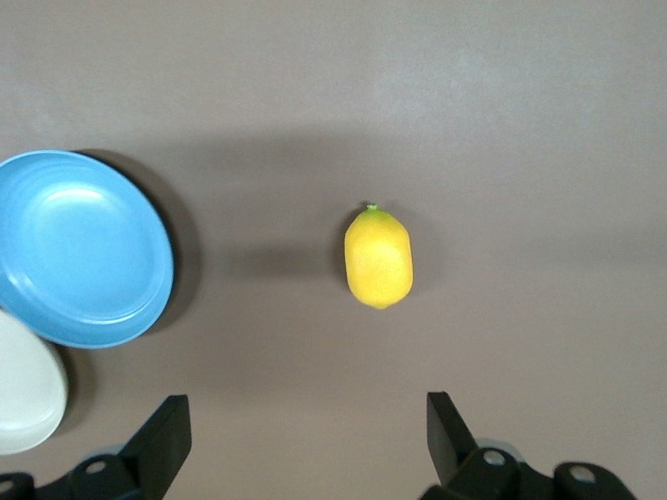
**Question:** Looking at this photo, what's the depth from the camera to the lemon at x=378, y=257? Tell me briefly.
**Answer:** Depth: 0.328m.

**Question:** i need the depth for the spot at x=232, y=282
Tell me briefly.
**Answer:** 0.403m from the camera.

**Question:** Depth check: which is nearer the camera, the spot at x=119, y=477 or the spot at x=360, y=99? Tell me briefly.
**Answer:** That would be the spot at x=119, y=477.

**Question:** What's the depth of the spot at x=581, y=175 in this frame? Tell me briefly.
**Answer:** I'd estimate 0.348m.

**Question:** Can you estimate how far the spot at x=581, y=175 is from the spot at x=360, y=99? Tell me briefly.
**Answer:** About 0.203m apart.

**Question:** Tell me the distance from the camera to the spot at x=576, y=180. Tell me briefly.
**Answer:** Its depth is about 0.349m.

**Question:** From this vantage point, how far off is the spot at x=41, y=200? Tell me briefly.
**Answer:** 0.382m, roughly.

